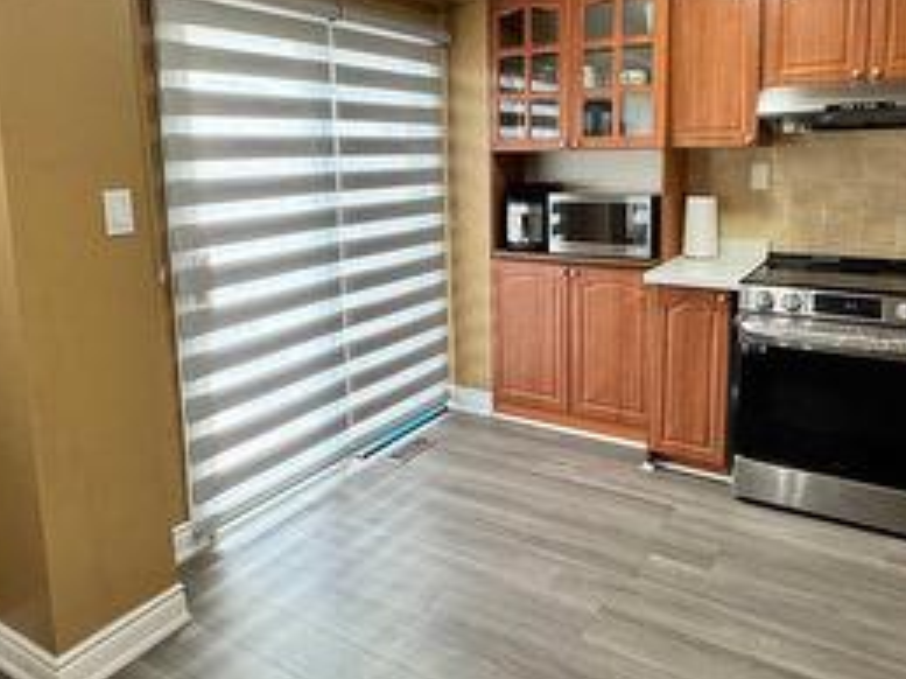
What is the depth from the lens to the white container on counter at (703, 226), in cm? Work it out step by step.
Opposite edges: (701, 195), (701, 258)
Real span parallel to the image plane ≈ 30.7 cm
Apparent span = 258 - 195 = 63 px
Focal length ≈ 700 px
Depth = focal length × real span / apparent span = 700 × 30.7 / 63 = 341.1 cm
